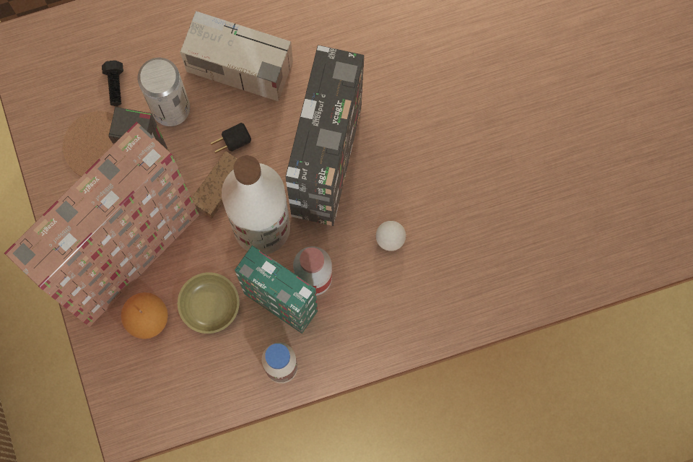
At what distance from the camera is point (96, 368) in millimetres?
1741

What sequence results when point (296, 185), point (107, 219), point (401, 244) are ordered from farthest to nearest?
point (401, 244) → point (296, 185) → point (107, 219)

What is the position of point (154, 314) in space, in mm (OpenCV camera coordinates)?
(-244, 106, 1705)

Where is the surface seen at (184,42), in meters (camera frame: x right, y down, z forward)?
(-0.213, -0.248, 1.754)

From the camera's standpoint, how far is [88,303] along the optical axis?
1.664 meters

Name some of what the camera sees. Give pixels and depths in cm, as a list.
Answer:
- plug [234, 137]: 178.5 cm

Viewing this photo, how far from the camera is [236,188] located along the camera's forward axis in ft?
5.095

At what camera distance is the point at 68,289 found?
1.549m

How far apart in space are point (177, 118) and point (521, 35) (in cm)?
48.5

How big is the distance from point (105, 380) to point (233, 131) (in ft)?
1.209

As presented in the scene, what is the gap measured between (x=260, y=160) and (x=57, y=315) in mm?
973

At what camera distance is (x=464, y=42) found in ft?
6.036

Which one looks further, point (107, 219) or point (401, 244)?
point (401, 244)

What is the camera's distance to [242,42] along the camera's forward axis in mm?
1754

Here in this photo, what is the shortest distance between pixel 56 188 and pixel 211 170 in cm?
20.8

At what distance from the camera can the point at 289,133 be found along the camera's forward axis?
1.810 meters

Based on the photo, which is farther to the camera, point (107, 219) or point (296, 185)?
point (296, 185)

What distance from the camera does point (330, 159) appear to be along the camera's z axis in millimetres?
1583
